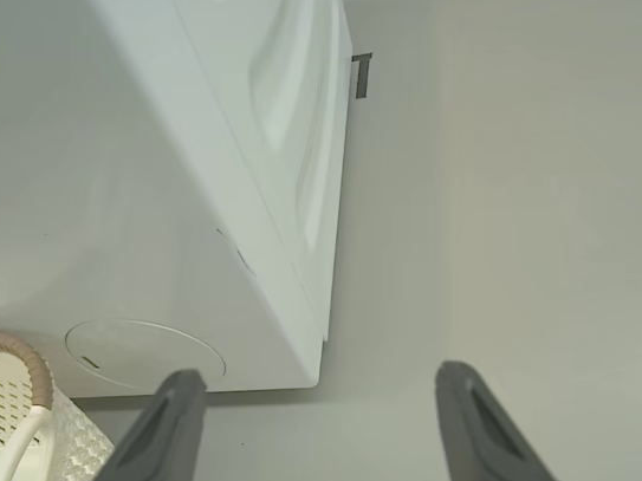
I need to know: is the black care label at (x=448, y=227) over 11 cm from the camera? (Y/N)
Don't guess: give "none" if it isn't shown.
none

Where in the image do you see the washing machine, and how far from the camera (in centimetres)? Don't guess: give "none" if it isn't shown.
(x=38, y=121), 23.4 cm

Let me know the depth of pixel (x=453, y=319). Give it in centimetres.
43.8 cm

